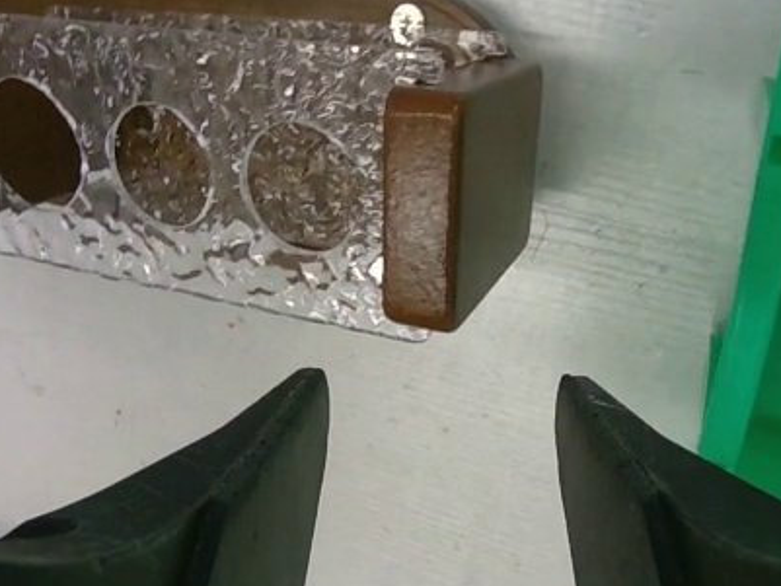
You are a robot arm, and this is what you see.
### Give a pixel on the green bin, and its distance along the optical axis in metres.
(750,314), 0.190 metres

